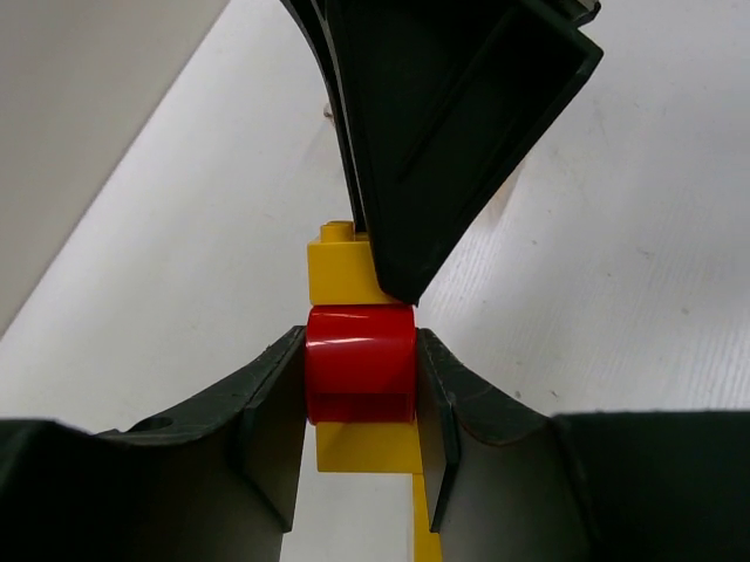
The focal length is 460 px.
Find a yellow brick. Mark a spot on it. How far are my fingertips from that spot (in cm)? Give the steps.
Where the fingertips would meet: pixel (360, 337), depth ≈ 14.9 cm
Yellow brick: pixel (340, 258), depth ≈ 13.6 cm
Ahead = object depth - fingertip depth = 13.6 - 14.9 = -1.3 cm
Right of the fingertips ≈ -0.5 cm
Down from the fingertips ≈ -2.5 cm
Straight-line distance = √(ahead² + right² + down²) = √((-1.3)² + (-0.5)² + (-2.5)²) = 2.9 cm
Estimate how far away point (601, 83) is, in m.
0.430
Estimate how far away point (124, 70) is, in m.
0.479
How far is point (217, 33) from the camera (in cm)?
55.1
